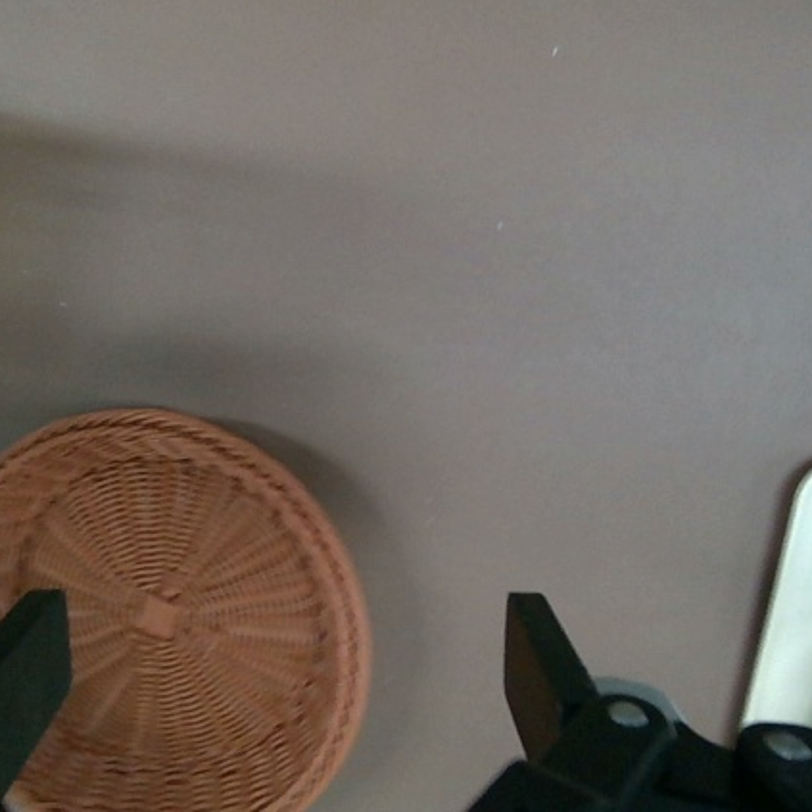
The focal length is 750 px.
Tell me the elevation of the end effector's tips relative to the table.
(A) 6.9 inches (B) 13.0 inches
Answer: B
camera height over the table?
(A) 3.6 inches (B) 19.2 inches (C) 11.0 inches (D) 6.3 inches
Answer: B
